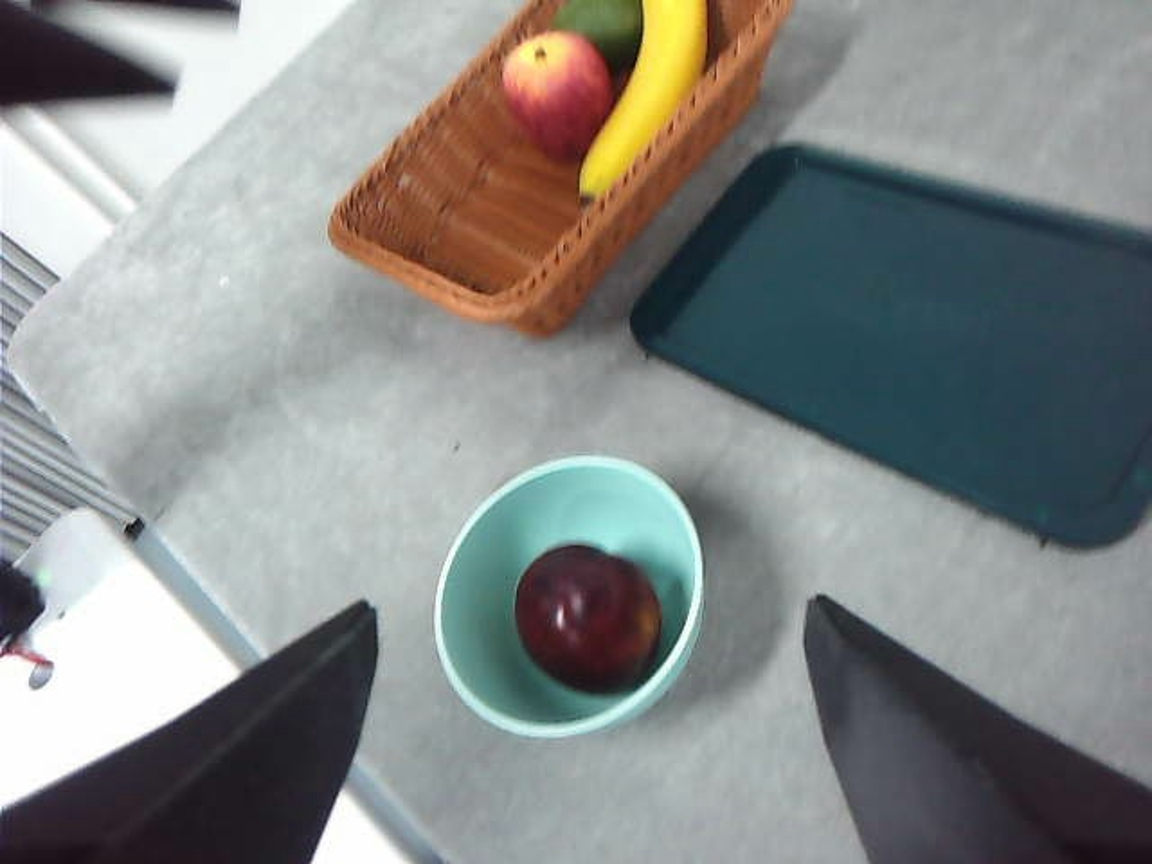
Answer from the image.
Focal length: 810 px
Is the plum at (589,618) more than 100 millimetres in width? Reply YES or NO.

NO

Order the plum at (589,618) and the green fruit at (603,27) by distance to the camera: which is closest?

plum

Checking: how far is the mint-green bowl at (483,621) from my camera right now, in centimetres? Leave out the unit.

36.2

